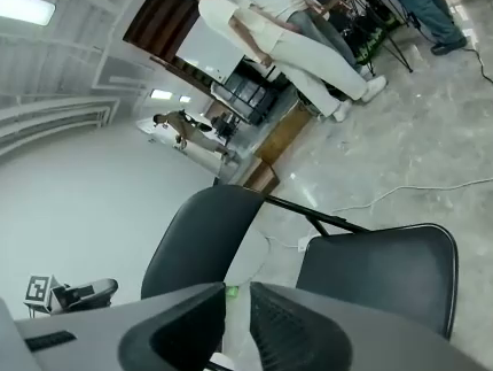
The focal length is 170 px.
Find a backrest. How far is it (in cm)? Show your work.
Pixel: (200, 245)
Endpoints: (168, 228), (230, 260)
Apparent span = √((230 − 168)² + (260 − 228)²) = 70 px
Real span ≈ 18.0 cm
Depth = focal length × real span ÷ apparent span = 170 × 18.0 ÷ 70 = 43.7 cm
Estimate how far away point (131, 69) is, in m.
2.341
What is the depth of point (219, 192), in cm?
45.7
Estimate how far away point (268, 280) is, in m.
1.169
